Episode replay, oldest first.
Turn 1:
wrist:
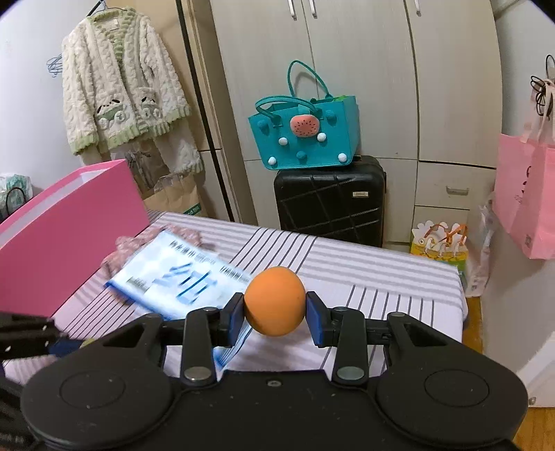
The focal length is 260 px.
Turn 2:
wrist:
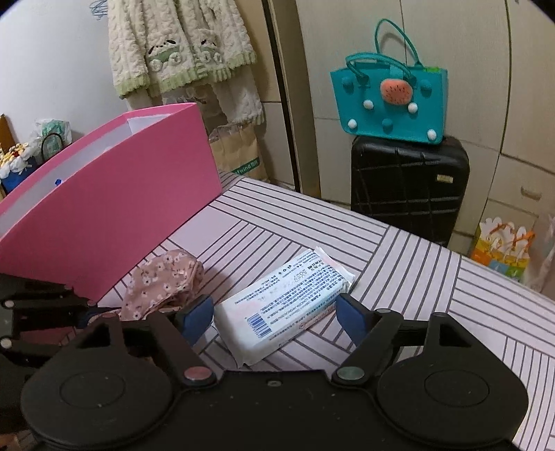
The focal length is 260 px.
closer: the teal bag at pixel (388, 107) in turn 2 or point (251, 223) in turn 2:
Point (251, 223) in turn 2
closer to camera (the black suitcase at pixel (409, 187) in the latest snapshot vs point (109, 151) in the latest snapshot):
Point (109, 151) in the latest snapshot
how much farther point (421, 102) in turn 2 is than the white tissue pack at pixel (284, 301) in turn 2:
35.3cm
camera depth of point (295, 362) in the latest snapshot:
14.4cm
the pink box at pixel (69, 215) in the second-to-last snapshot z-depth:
24.5cm
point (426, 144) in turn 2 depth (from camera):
58.1cm
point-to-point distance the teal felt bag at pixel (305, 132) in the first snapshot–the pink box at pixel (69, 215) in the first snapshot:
63.0cm
